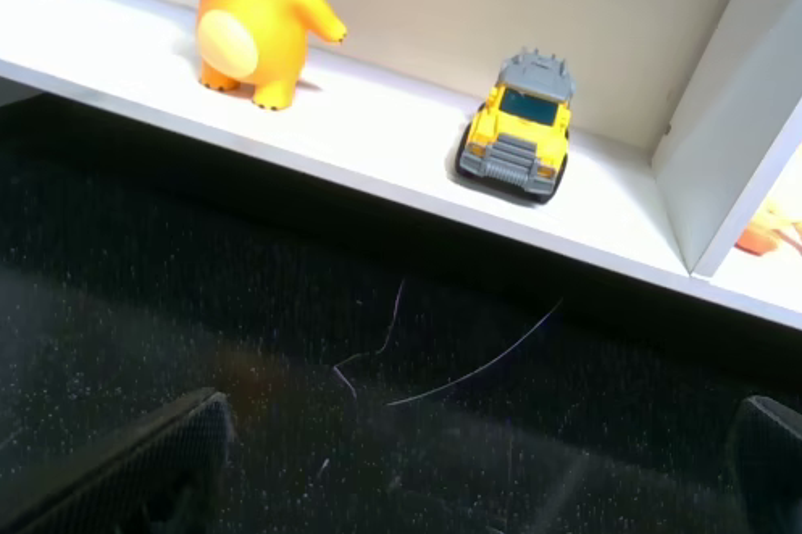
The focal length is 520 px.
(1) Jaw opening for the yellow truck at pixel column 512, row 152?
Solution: 5.3cm
